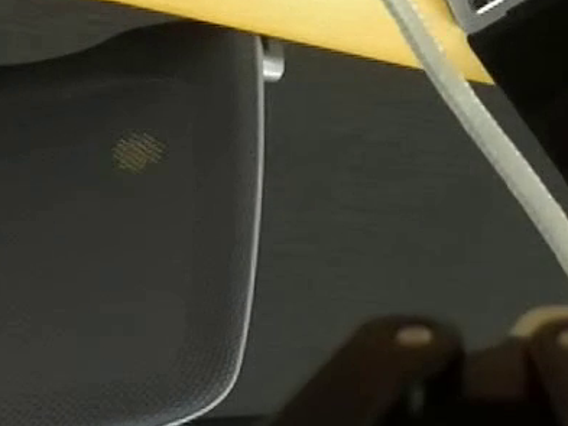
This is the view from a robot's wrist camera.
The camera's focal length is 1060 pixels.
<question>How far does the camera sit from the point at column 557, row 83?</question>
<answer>67.4 cm</answer>
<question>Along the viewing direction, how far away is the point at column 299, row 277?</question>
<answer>228.7 cm</answer>
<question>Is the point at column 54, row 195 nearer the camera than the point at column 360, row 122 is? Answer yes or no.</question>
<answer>Yes</answer>
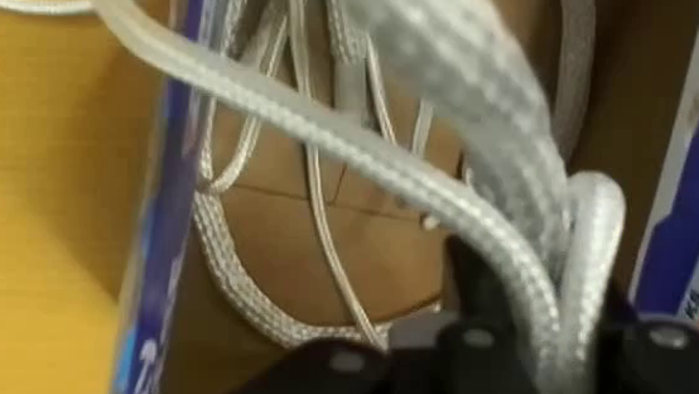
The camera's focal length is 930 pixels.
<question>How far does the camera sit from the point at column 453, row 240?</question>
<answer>16.4 cm</answer>
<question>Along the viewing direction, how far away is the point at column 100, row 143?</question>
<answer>38.9 cm</answer>
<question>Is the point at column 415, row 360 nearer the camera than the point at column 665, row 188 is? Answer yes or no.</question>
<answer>Yes</answer>
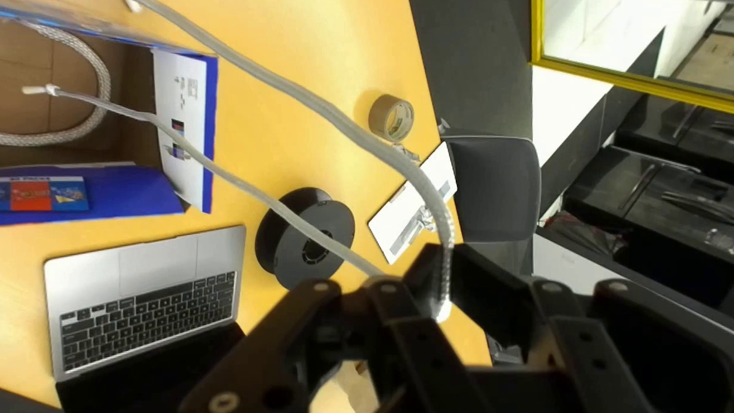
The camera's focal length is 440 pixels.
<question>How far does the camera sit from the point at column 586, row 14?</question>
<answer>371.1 cm</answer>
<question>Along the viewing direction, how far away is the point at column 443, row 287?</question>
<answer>12.8 cm</answer>
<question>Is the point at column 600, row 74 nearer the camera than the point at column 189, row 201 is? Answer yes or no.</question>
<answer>No</answer>
